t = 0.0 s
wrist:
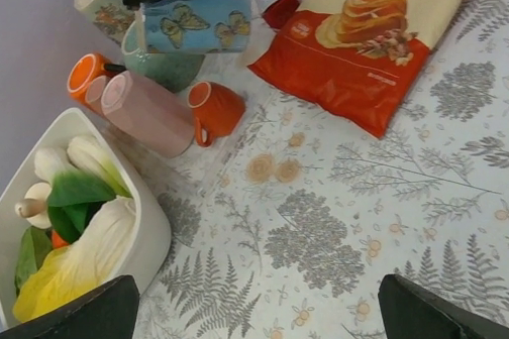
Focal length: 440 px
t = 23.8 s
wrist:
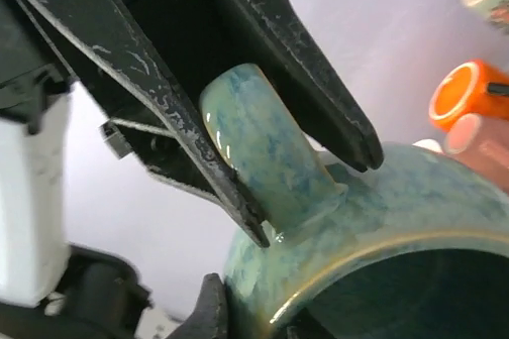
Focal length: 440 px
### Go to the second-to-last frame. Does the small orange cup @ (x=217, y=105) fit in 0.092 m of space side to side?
yes

